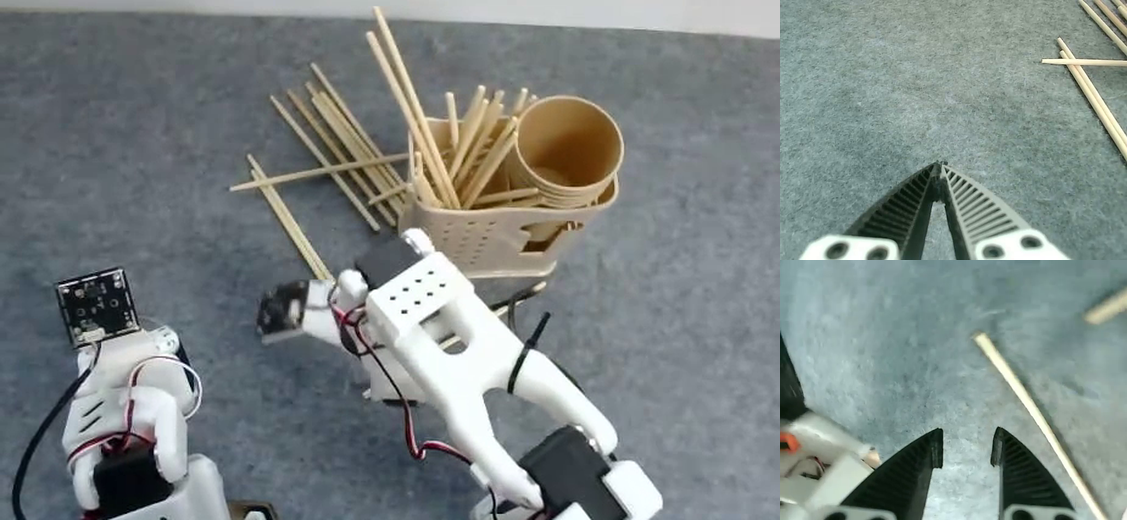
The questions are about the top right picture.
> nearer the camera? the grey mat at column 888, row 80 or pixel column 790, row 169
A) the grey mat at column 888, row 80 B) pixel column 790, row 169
B
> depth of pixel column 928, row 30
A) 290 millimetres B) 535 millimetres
A
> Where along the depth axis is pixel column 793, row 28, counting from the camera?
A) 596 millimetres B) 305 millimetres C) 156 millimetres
B
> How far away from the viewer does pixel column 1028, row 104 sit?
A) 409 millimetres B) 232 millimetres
B
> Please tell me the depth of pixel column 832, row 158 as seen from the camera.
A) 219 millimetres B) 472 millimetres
A
